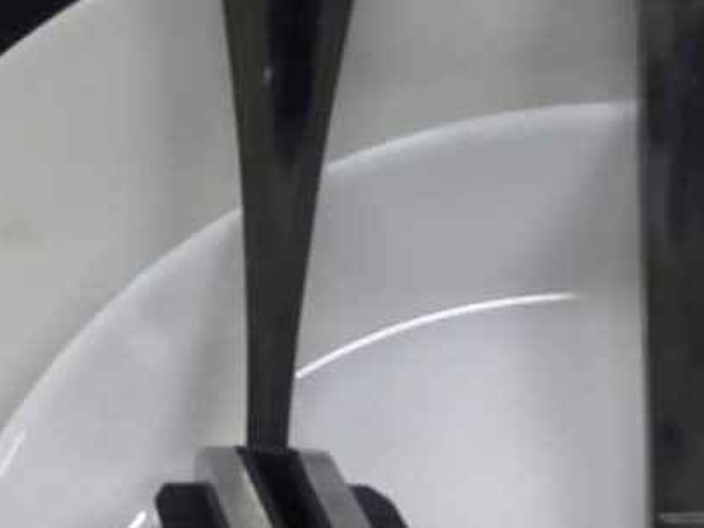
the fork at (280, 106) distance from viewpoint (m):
0.176
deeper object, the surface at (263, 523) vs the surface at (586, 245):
surface at (586, 245)
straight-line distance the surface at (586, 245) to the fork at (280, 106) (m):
0.048
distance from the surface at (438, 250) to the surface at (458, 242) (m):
0.003
